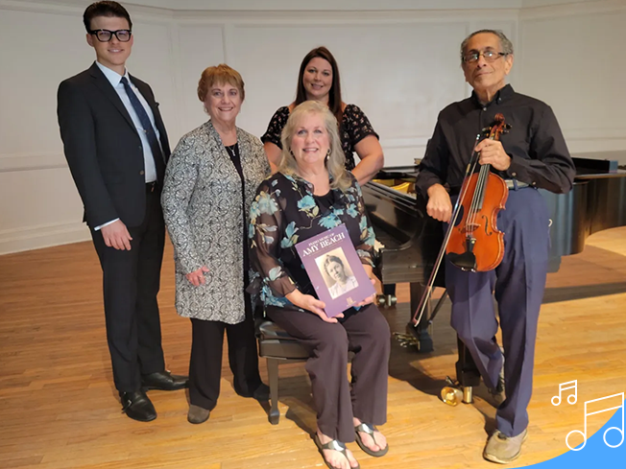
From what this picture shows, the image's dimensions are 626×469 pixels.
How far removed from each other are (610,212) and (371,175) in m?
1.66

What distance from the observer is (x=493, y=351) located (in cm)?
238

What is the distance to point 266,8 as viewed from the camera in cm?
751

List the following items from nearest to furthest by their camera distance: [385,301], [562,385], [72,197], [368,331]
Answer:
[368,331], [562,385], [385,301], [72,197]

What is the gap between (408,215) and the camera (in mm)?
2687

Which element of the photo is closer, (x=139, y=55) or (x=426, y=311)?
(x=426, y=311)

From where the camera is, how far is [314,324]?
2.20 metres

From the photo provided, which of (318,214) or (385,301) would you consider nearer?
(318,214)

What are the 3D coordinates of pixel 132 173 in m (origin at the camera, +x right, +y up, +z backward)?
(-0.82, 0.28, -2.42)

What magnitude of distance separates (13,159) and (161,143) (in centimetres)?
464

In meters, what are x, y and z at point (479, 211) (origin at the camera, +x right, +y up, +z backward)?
(0.66, 0.09, -2.07)

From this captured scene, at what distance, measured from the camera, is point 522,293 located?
7.00 ft

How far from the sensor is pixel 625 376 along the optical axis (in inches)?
113

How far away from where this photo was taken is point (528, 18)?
7.97m

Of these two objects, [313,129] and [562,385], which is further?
[562,385]

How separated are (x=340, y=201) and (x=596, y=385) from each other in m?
1.74

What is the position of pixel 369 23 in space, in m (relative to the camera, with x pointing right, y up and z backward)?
(0.83, 3.13, -7.79)

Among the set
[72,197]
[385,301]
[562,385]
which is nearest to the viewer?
[562,385]

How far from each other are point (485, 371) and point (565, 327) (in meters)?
1.47

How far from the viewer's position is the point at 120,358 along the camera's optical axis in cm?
260

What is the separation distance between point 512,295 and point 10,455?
2333 mm

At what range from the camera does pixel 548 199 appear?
282 centimetres

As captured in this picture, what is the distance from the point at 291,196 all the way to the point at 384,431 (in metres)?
1.18
